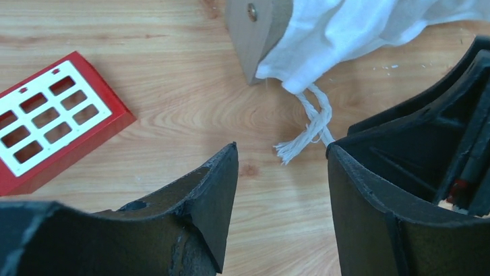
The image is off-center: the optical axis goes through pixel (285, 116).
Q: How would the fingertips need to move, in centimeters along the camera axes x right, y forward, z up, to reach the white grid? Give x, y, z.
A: (-19.6, 5.7, 2.7)
